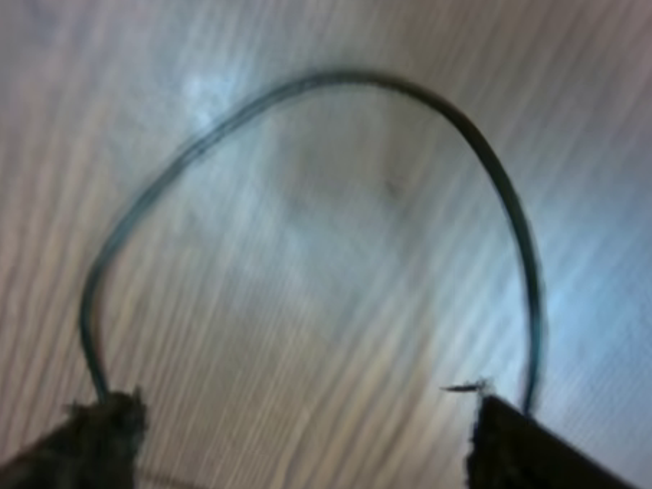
**I'm trying to figure out if the point at column 55, row 469 or the point at column 238, row 108 is closer to the camera. Which? Reply in plain English.**
Of the two, the point at column 55, row 469 and the point at column 238, row 108, the one nearest the camera is the point at column 55, row 469.

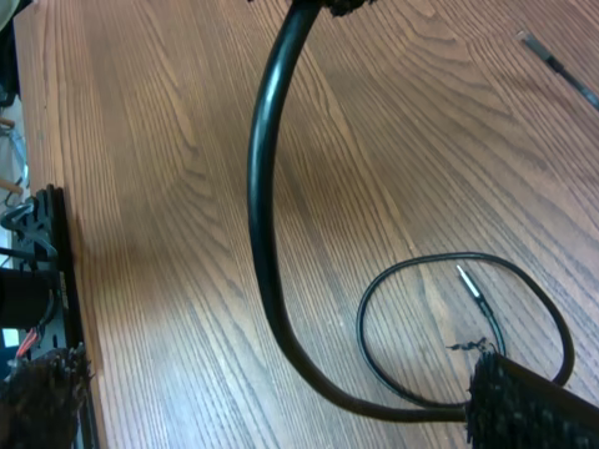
**I'm trying to figure out if the point at column 34, row 253 or the point at column 245, row 329 is closer to the camera. Which? Reply in plain English.**
Of the two, the point at column 34, row 253 and the point at column 245, row 329, the one nearest the camera is the point at column 245, row 329.

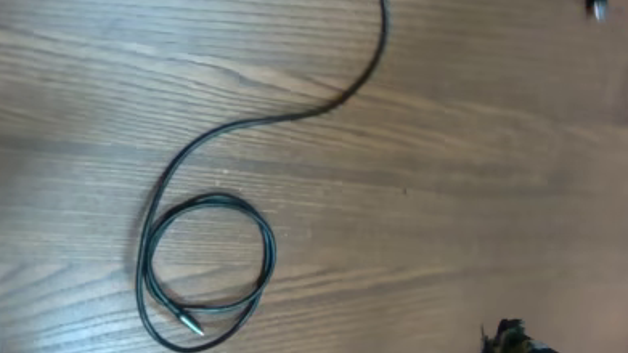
**I'm trying to figure out if the point at column 188, row 103 or the point at column 309, row 182 is closer to the camera. Which? Reply in plain English.**
Of the two, the point at column 188, row 103 and the point at column 309, row 182, the one nearest the camera is the point at column 188, row 103.

